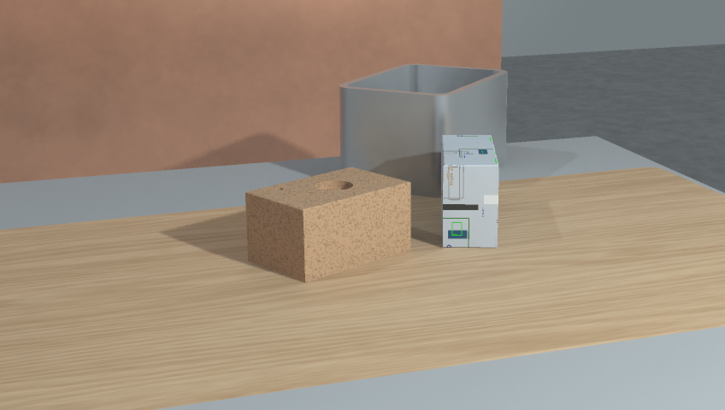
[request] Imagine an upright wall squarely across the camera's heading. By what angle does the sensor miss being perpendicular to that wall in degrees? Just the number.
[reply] 74
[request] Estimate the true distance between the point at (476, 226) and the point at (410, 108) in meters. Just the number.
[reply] 0.14
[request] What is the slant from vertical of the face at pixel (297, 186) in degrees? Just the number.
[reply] 90
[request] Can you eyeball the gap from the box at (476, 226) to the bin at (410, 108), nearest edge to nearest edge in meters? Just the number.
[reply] 0.03
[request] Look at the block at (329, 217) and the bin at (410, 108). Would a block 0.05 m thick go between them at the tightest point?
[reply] yes
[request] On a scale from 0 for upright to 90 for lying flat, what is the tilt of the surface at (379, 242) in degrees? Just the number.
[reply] 0
